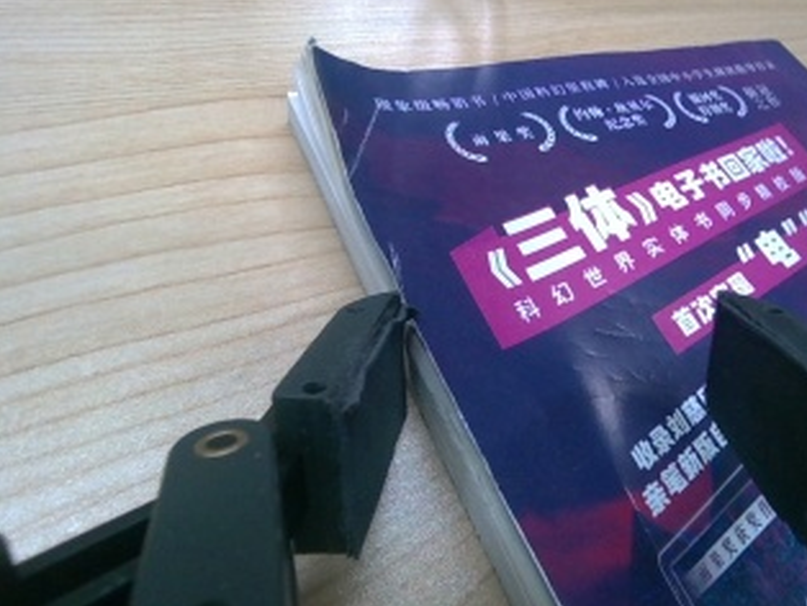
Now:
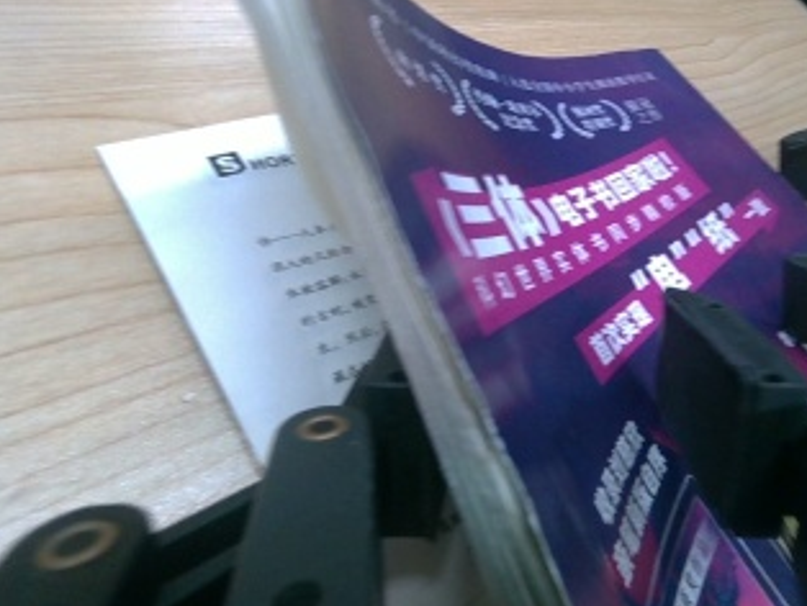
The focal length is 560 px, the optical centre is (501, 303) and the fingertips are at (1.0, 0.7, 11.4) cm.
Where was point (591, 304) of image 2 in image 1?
[682, 281]
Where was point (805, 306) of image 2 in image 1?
out of view
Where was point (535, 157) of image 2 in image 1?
[640, 152]
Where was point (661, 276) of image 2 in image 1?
[770, 250]
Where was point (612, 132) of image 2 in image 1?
[729, 116]
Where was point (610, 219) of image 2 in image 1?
[719, 197]
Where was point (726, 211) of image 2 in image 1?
out of view
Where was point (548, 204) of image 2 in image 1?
[648, 194]
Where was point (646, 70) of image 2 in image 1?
[766, 59]
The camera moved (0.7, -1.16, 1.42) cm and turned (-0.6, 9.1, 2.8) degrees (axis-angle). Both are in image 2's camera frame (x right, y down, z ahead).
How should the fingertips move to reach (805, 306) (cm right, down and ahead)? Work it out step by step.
In image 1: out of view, so can't triangulate
Estimated depth ≈ 13.5 cm
Right of the camera = (x - centre x) * depth / focal length = (805 - 501) * 13.5 / 560 = 7.3 cm
Down from the camera = (y - centre y) * depth / focal length = (306 - 303) * 13.5 / 560 = 0.1 cm
Offset = (right, down, depth) - fingertips = (7.3, 0.1, 13.5) - (1.0, 0.7, 11.4) = (6.3, -0.6, 2.1) cm
Would the fingertips close on that exact spot? no
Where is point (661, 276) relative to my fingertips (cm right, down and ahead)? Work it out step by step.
In image 1: (770, 250)
Lens distortion: small
Corrected for the turn = (770, 250) rotated by (0.6, -9.1, -2.8) degrees = (665, 237)
Shift in y = 237 - 276 = -39 px
Pixels from centre = 237 - 303 = -66 px
Depth = (focal length * move down - pixels from centre * move ahead) / shift = (560 * (-1.16) - (-66) * 1.42) / (-39) = (-649.6 - (-93.72)) / (-39) = -555.88 / (-39) = 14.3 cm
Right of the camera = (x - centre x) * depth / focal length = (661 - 501) * 14.3 / 560 = 4.1 cm
Down from the camera = (y - centre y) * depth / focal length = (276 - 303) * 14.3 / 560 = -0.7 cm
Offset = (right, down, depth) - fingertips = (4.1, -0.7, 14.3) - (1.0, 0.7, 11.4) = (3.1, -1.4, 2.9) cm
Would the fingertips close on that exact spot? no
